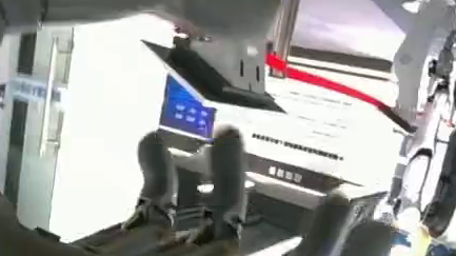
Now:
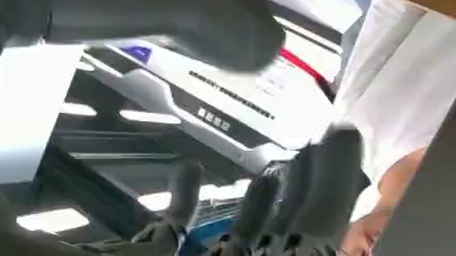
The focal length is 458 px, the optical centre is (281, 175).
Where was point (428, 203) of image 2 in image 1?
out of view
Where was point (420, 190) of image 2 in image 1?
out of view
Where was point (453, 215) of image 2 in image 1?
out of view
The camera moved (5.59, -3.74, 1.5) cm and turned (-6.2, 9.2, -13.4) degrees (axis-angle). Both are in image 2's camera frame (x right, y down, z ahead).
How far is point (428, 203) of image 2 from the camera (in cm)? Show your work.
Same point in image 1: out of view, so can't triangulate
Depth by eye ≈ 19.6 cm
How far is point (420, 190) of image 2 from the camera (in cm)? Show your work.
Same point in image 1: out of view, so can't triangulate
Depth by eye ≈ 19.7 cm
